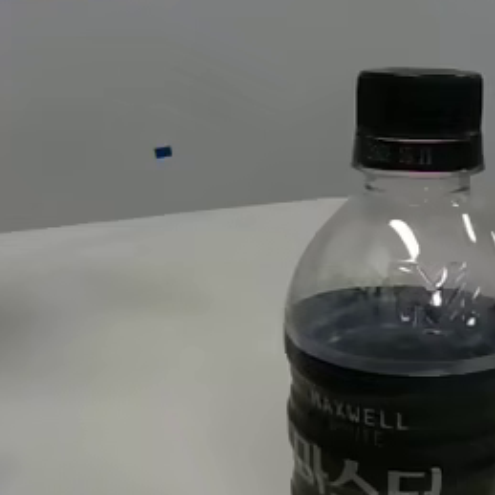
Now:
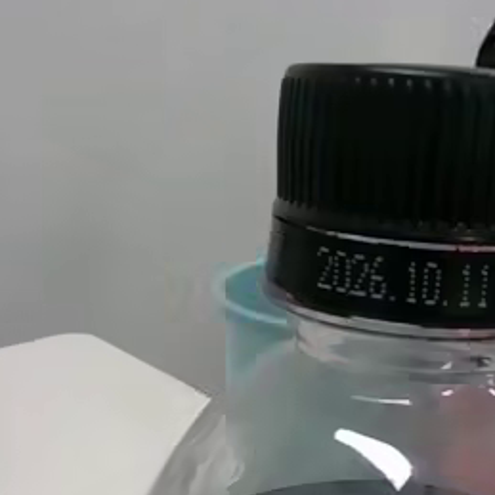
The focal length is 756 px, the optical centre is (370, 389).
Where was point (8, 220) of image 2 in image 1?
[263, 115]
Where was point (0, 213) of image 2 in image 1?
[257, 107]
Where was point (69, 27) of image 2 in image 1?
out of view
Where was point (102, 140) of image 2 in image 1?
[358, 39]
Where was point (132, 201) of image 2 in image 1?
hidden
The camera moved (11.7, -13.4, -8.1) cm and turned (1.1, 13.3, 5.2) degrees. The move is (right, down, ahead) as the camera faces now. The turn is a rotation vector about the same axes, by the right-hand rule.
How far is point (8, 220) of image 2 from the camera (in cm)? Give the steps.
Match in image 1: (263, 115)
Lens distortion: small
Corrected for the turn = (263, 115) rotated by (-1.1, -13.3, -5.2) degrees = (50, 133)
Shift in y = 133 - 220 = -87 px
Pixels from centre = 133 - 389 = -256 px
Depth = (focal length * move down - pixels from centre * move ahead) / shift = (756 * (-13.4) - (-256) * (-8.1)) / (-87) = (-10130.4 - 2073.6) / (-87) = -12204 / (-87) = 140.3 cm
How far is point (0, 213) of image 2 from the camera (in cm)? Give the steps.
Match in image 1: (257, 107)
Lens distortion: small
Corrected for the turn = (257, 107) rotated by (-1.1, -13.3, -5.2) degrees = (42, 125)
Shift in y = 125 - 213 = -88 px
Pixels from centre = 125 - 389 = -264 px
Depth = (focal length * move down - pixels from centre * move ahead) / shift = (756 * (-13.4) - (-264) * (-8.1)) / (-88) = (-10130.4 - 2138.4) / (-88) = -12268.8 / (-88) = 139.4 cm
